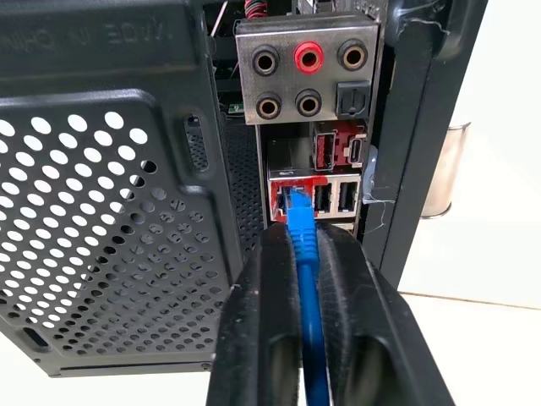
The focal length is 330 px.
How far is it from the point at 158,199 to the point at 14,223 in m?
0.059

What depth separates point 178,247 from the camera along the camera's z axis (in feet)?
0.457

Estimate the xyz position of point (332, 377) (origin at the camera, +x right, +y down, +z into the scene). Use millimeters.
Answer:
(13, 35, 66)

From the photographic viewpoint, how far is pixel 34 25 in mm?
87

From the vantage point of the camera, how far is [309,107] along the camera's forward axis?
0.120 m

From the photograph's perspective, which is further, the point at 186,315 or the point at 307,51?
the point at 186,315

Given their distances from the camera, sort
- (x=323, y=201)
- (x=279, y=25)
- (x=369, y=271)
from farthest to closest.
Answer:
(x=323, y=201), (x=279, y=25), (x=369, y=271)

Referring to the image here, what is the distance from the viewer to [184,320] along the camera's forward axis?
0.168m

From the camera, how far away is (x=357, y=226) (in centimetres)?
14.4

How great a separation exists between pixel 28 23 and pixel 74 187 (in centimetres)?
5.5

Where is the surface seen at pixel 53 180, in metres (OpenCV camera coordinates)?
(-0.076, -0.008, 0.119)

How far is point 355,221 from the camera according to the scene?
0.142 meters

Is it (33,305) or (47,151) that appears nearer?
(47,151)

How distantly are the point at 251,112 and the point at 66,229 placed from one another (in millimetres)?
87

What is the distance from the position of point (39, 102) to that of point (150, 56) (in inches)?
1.51

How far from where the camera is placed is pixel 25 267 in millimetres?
144

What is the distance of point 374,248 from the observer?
5.97 inches
